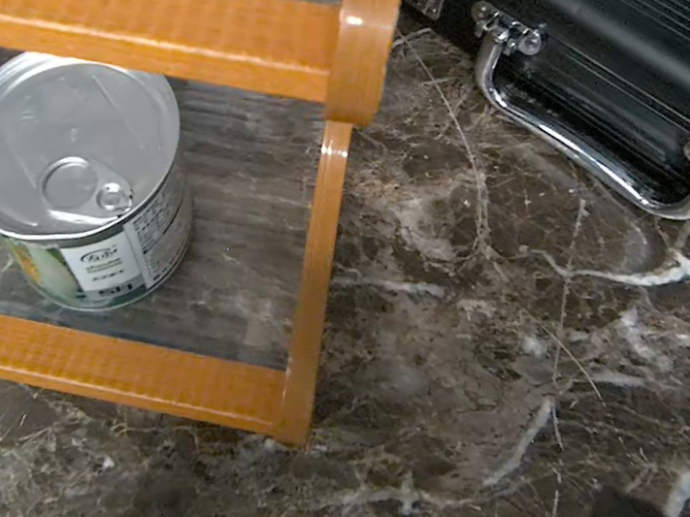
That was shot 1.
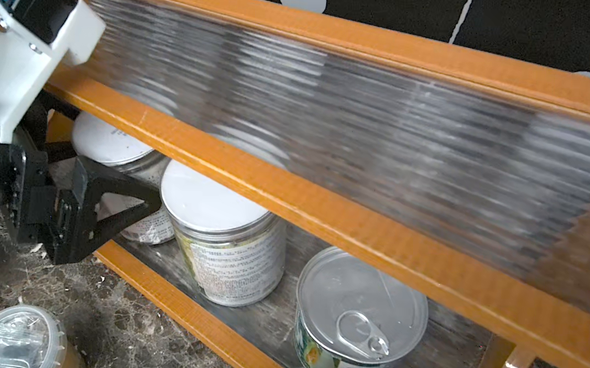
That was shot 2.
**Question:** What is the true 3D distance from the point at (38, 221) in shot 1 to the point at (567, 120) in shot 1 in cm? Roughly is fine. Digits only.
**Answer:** 24

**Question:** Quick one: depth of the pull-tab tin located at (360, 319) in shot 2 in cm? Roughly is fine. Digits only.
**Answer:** 22

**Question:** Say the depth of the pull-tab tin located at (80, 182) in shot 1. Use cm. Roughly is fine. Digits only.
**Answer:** 20

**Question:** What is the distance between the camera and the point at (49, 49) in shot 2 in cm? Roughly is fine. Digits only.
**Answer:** 19

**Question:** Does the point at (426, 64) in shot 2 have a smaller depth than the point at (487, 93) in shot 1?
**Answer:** yes

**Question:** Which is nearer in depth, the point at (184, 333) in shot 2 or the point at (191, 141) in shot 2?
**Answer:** point at (191, 141) in shot 2

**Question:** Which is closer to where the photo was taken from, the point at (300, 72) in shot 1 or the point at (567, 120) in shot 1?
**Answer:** point at (300, 72) in shot 1

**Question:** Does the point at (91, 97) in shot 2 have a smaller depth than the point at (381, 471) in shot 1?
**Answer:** yes

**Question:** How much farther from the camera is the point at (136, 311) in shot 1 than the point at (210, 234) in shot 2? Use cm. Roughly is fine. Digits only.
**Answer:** 5

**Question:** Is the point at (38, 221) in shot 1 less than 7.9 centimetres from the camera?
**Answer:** no

